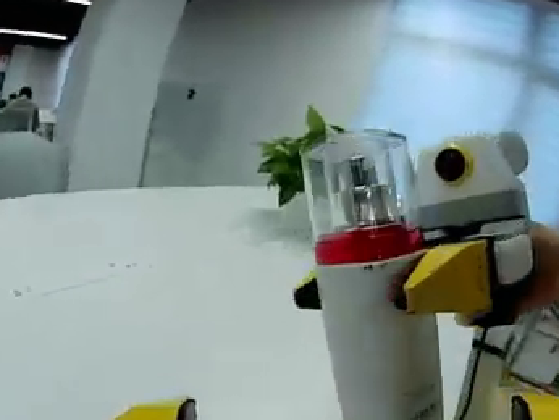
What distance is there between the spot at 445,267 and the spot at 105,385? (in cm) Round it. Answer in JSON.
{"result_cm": 37}
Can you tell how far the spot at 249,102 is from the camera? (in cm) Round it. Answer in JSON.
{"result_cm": 284}
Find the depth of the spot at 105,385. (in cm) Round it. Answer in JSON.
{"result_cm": 31}
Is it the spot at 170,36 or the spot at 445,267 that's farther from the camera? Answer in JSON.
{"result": "spot at 170,36"}
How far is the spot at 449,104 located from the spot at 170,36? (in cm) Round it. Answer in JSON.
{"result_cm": 228}
